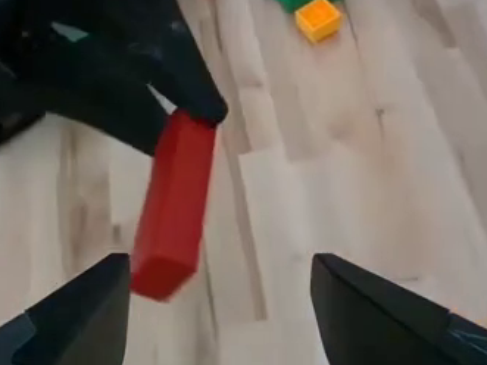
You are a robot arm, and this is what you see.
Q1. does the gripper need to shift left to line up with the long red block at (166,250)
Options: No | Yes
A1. Yes

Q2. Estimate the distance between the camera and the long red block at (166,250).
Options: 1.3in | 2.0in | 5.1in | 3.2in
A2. 5.1in

